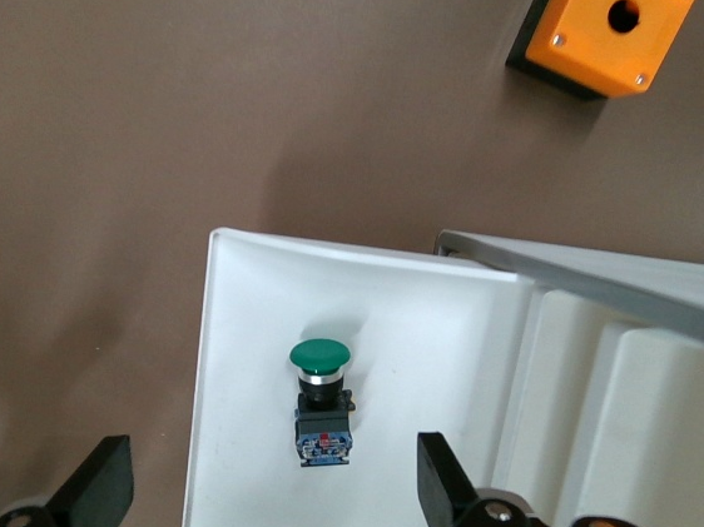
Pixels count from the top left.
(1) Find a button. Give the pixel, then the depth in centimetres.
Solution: (322,402), 30.7 centimeters
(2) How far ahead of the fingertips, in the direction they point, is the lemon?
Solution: Not found
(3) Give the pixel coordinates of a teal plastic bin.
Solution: No teal plastic bin in view
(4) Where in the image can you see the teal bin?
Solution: Not in view
